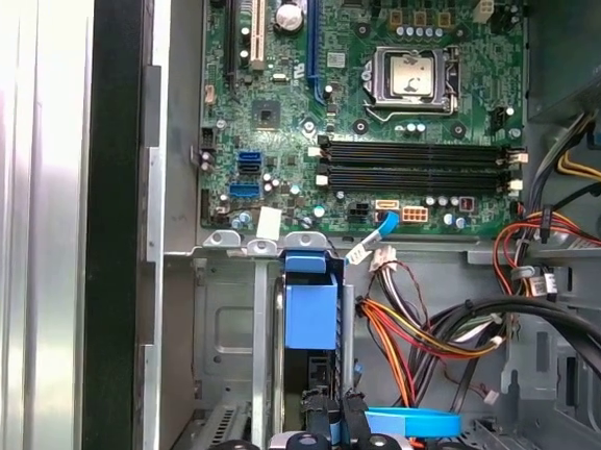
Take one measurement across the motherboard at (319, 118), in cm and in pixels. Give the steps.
Actual size ≈ 25.0 cm
Opposite edges: (202, 118), (524, 118)
Size in pixels = 524 − 202 = 322 px
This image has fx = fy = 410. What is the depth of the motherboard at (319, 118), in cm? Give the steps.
Distance from the camera = focal length × actual size / size in pixels = 410 × 25.0 / 322 = 31.8 cm
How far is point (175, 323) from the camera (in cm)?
26.9
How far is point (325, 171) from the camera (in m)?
0.295
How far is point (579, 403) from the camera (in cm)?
31.5
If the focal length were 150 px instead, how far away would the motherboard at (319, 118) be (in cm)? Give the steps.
Distance from the camera = focal length × actual size / size in pixels = 150 × 25.0 / 322 = 11.6 cm
